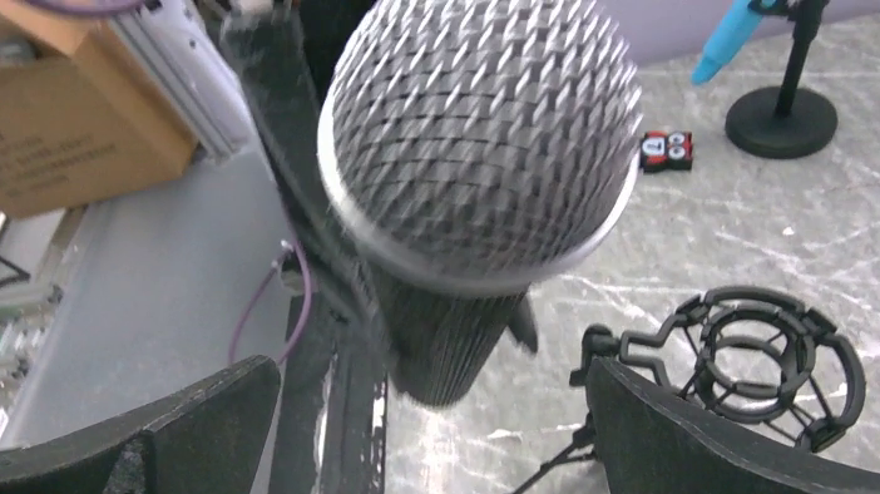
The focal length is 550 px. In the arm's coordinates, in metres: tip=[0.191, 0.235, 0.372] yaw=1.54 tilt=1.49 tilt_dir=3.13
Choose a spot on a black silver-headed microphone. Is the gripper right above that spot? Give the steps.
Black silver-headed microphone: at (479, 118)
Where the gripper would land: (430, 366)
Error right in the image ≈ 0.030 m
Error up in the image ≈ -0.008 m (measured parallel to the ground, though from here the point appears above the landing spot)
Image right, in the arm's axes = (cos(yaw), sin(yaw)) = (cos(1.54), sin(1.54)) = (0.031, 1.000)
Image up, in the arm's axes = (-sin(yaw), cos(yaw)) = (-1.000, 0.031)
Move = error right × image right + error up × image up = 0.030 × (0.031, 1.000) + (-0.008) × (-1.000, 0.031) = (0.009, 0.030) m
New position = tip + move = (0.191, 0.235) + (0.009, 0.030) = (0.200, 0.265) m
Distance to move = √(0.009² + 0.030²) = 0.031 m
Lined up (within 0.02 m)? 0.031 ≥ 0.02, so no
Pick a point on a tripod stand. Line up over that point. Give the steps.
Tripod stand: at (598, 341)
Where the gripper would land: (430, 366)
Error right in the image ≈ 0.054 m
Error up in the image ≈ 0.091 m
Image right, in the arm's axes = (cos(yaw), sin(yaw)) = (cos(1.54), sin(1.54)) = (0.031, 1.000)
Image up, in the arm's axes = (-sin(yaw), cos(yaw)) = (-1.000, 0.031)
Move = error right × image right + error up × image up = 0.054 × (0.031, 1.000) + 0.091 × (-1.000, 0.031) = (-0.089, 0.057) m
New position = tip + move = (0.191, 0.235) + (-0.089, 0.057) = (0.102, 0.292) m
Distance to move = √((-0.089)² + 0.057²) = 0.106 m
Lined up to begin with (within 0.02 m)? 0.106 ≥ 0.02, so no
